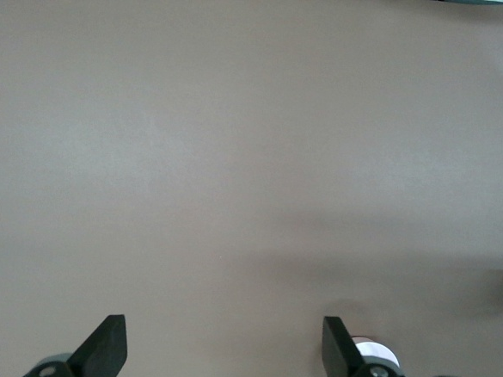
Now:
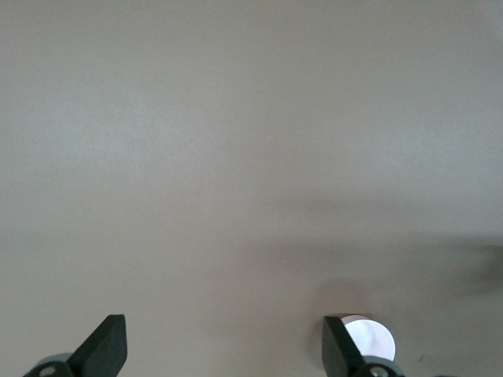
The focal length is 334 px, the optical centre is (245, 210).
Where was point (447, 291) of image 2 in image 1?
[451, 314]
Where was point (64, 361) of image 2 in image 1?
on the gripper
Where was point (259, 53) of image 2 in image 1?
[268, 78]
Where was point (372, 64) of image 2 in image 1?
[377, 91]
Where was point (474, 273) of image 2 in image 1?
[477, 296]
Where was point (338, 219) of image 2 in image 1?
[343, 241]
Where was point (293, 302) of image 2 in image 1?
[298, 323]
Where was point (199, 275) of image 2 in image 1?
[204, 293]
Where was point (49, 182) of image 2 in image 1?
[58, 198]
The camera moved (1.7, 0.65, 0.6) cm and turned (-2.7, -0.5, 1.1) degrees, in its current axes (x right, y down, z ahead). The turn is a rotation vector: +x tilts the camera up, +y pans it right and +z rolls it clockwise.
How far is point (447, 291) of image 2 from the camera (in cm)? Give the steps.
Same point in image 1: (451, 314)
Lens distortion: small
Corrected for the turn = (451, 314) rotated by (2.7, 0.5, -1.1) degrees = (454, 294)
Shift in x = 454 - 447 = 7 px, too small to triangulate
Estimated depth ≈ 61.2 cm
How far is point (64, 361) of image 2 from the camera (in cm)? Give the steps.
Same point in image 1: it moves with the camera, so can't triangulate
Estimated depth ≈ 11.3 cm
